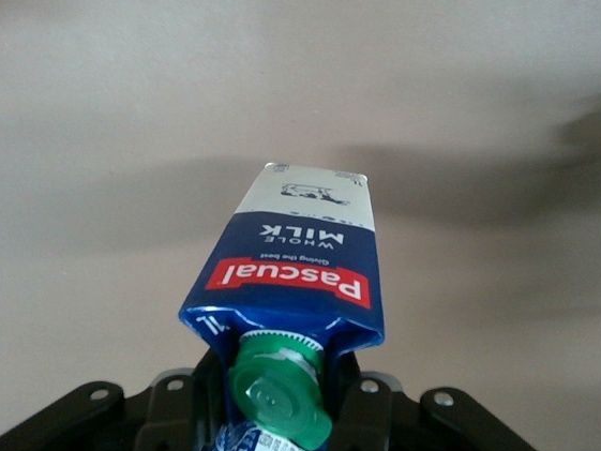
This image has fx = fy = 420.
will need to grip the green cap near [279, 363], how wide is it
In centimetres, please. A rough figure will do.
~3 centimetres
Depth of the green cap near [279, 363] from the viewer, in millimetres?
~127 millimetres
